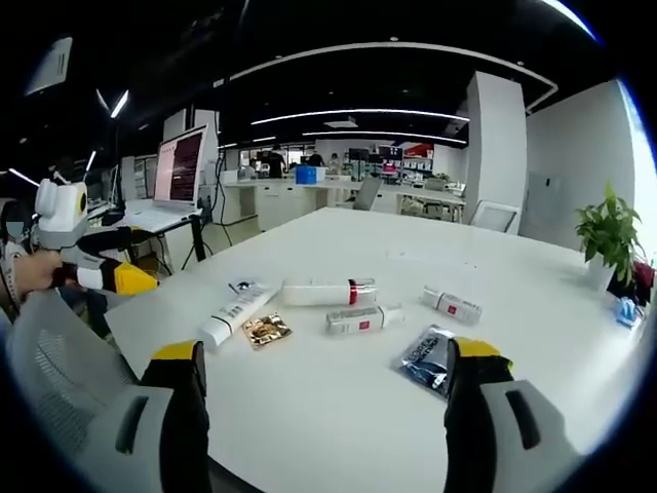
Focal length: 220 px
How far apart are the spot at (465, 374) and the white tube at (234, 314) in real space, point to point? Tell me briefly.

Around 303 millimetres, point to point.

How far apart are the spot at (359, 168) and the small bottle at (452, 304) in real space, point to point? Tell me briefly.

Around 5235 millimetres, point to point.

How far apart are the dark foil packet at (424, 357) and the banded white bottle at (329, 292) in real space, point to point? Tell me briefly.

Around 186 millimetres, point to point.

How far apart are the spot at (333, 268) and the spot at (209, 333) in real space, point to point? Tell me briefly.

Around 316 millimetres, point to point.

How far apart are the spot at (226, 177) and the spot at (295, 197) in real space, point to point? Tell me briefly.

Around 1482 millimetres, point to point.

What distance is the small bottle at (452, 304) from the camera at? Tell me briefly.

About 314 millimetres.

